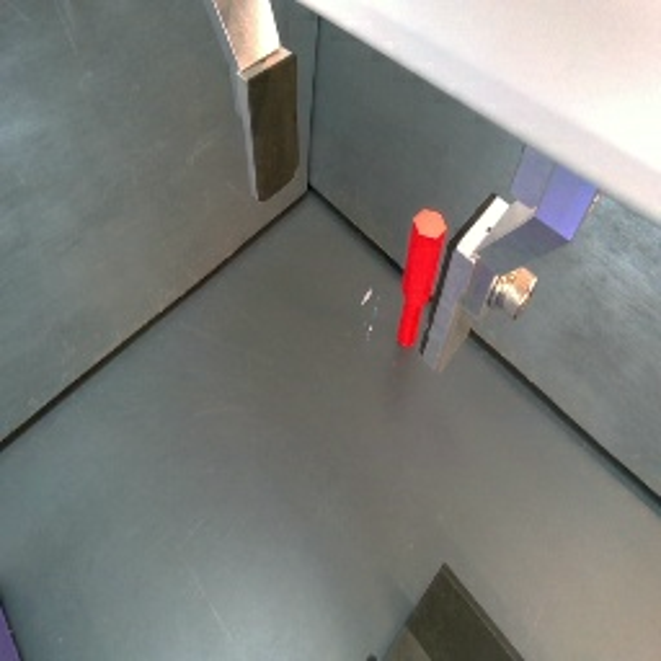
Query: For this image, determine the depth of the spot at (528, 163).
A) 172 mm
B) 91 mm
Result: B
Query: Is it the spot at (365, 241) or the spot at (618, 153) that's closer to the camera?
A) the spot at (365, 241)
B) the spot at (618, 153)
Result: B
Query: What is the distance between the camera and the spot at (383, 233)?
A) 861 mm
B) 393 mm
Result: B
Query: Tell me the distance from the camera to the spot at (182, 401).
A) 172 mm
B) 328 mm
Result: B
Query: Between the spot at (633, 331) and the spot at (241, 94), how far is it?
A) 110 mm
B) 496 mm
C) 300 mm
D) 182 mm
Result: C
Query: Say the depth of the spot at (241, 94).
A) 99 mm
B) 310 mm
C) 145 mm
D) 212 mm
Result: C
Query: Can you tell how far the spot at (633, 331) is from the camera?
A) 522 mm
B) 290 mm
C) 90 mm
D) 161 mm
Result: B
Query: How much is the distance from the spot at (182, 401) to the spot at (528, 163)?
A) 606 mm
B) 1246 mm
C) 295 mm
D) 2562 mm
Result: C
